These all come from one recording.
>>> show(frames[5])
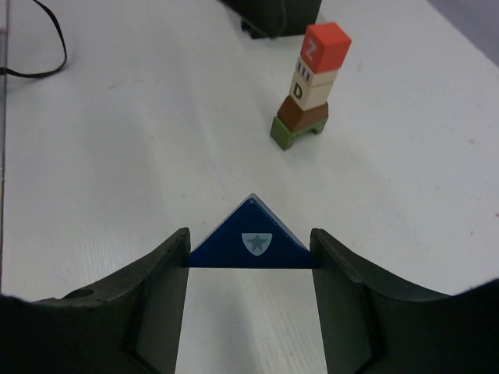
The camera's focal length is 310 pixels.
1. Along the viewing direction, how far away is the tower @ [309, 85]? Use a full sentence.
Seen from the camera, the tower @ [309, 85] lies at a depth of 29.4 centimetres.
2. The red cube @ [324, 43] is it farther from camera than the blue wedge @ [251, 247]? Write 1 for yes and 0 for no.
1
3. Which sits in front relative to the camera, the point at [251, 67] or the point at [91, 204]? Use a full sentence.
Between the point at [251, 67] and the point at [91, 204], the one more in the foreground is the point at [91, 204].
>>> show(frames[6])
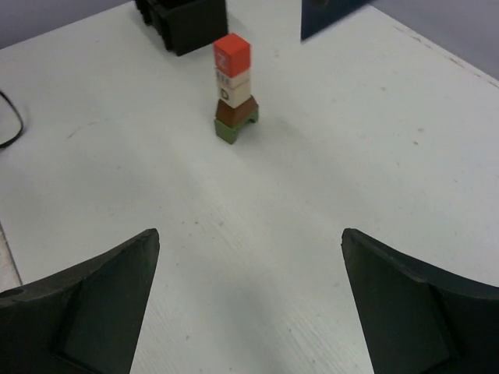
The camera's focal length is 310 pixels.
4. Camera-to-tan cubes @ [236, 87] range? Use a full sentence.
The range from the camera to the tan cubes @ [236, 87] is 35.3 centimetres.
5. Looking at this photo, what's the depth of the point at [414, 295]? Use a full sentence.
In this image, the depth of the point at [414, 295] is roughly 8.3 centimetres.
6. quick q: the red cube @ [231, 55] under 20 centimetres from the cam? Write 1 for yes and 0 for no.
0
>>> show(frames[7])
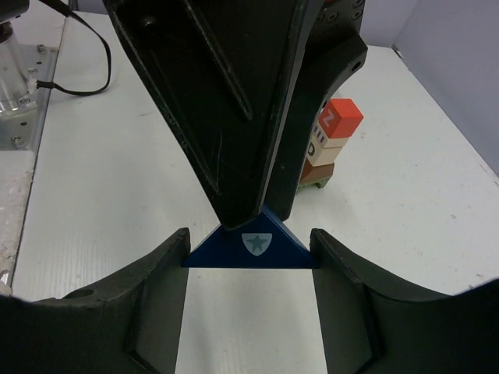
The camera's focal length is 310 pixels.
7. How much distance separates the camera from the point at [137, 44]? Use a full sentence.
The range from the camera to the point at [137, 44] is 9.4 centimetres.
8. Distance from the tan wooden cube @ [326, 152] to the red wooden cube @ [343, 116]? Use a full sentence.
Taking depth into account, the red wooden cube @ [343, 116] and the tan wooden cube @ [326, 152] are 5.0 centimetres apart.
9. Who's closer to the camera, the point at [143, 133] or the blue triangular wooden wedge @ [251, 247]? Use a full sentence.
Of the blue triangular wooden wedge @ [251, 247] and the point at [143, 133], the one nearer the lens is the blue triangular wooden wedge @ [251, 247].
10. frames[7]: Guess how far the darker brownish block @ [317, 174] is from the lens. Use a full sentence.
The camera is separated from the darker brownish block @ [317, 174] by 37.4 centimetres.
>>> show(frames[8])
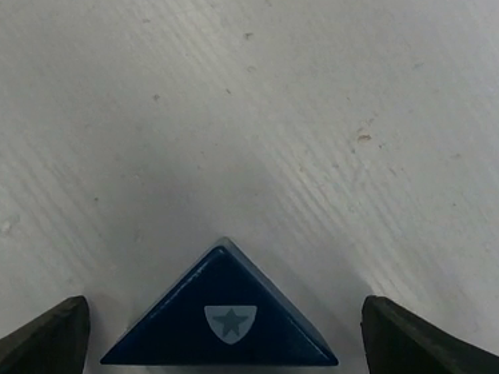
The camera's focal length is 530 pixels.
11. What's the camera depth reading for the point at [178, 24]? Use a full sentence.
Seen from the camera, the point at [178, 24] lies at a depth of 15.2 centimetres.
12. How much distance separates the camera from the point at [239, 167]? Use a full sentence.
The z-distance from the camera to the point at [239, 167] is 15.0 centimetres.
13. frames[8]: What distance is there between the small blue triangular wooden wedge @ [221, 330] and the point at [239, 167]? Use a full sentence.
The actual distance between the small blue triangular wooden wedge @ [221, 330] and the point at [239, 167] is close to 5.0 centimetres.
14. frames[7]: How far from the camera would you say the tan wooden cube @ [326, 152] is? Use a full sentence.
The photo places the tan wooden cube @ [326, 152] at a depth of 34.6 centimetres.
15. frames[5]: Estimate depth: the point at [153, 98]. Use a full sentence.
From the lens, the point at [153, 98] is about 37.5 centimetres away.
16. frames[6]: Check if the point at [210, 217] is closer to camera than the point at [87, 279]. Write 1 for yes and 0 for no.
0
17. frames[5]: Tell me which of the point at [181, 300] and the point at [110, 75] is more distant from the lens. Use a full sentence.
Of the point at [181, 300] and the point at [110, 75], the one sitting further away is the point at [110, 75].
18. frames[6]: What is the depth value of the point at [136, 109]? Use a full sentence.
In camera coordinates, the point at [136, 109] has a depth of 44.9 centimetres.
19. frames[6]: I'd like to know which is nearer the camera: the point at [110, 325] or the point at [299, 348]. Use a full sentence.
The point at [110, 325] and the point at [299, 348] differ in depth, and the closer of them is the point at [110, 325].
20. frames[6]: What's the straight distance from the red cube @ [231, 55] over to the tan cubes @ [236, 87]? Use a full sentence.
distance from the red cube @ [231, 55] to the tan cubes @ [236, 87] is roughly 4.1 centimetres
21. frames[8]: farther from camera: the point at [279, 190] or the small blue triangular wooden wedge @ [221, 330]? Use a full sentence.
Between the small blue triangular wooden wedge @ [221, 330] and the point at [279, 190], the one that lies farther from the camera is the point at [279, 190].
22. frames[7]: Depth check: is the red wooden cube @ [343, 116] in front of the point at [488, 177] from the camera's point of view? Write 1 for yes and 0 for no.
1
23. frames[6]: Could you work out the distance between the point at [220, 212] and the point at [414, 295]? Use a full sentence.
In the real scene, the point at [220, 212] and the point at [414, 295] are separated by 29.3 centimetres, point to point.
